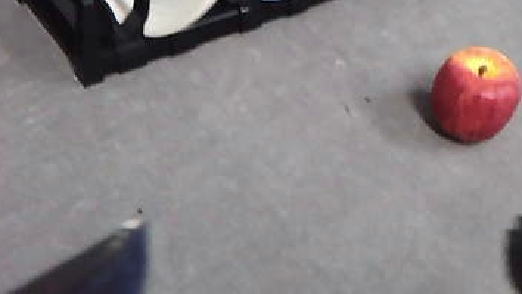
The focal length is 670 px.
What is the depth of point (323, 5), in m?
0.651
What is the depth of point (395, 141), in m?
0.545
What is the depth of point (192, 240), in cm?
43.2
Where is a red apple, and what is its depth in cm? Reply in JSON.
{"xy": [475, 89], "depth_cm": 52.3}
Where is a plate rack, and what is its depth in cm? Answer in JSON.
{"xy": [102, 46], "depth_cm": 50.7}
